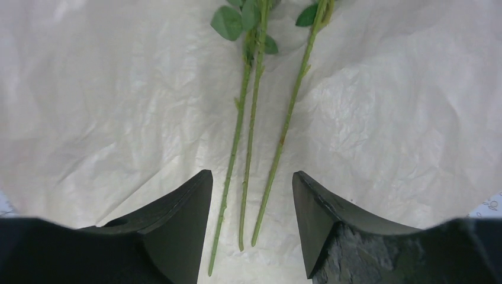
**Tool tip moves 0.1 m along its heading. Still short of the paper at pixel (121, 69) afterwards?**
yes

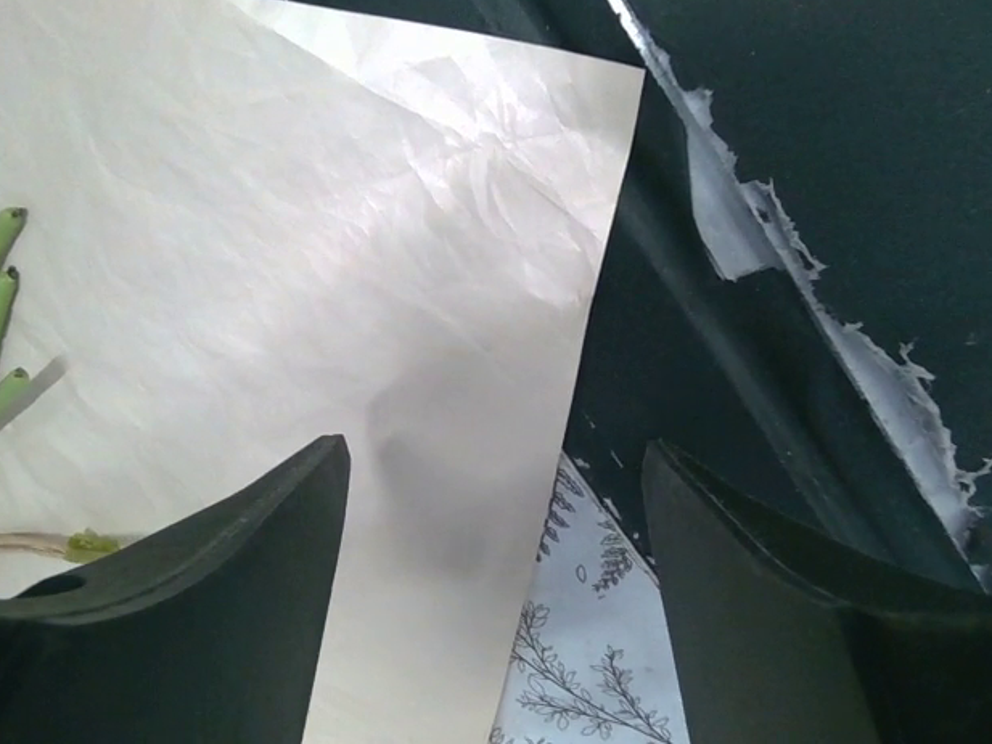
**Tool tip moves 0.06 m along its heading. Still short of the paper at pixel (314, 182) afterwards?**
no

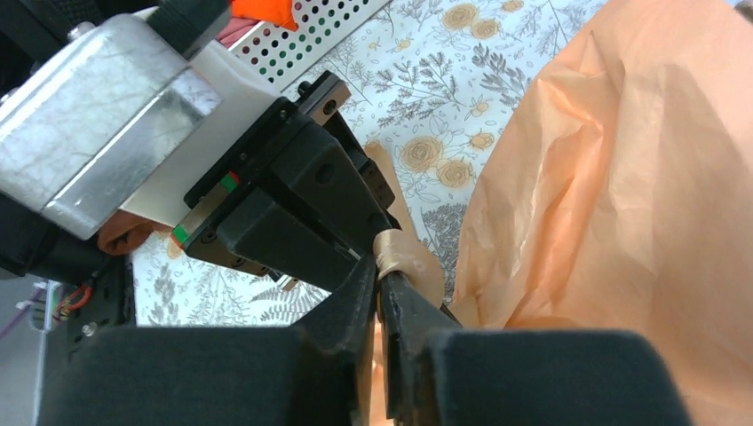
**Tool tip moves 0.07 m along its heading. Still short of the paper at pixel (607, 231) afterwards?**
no

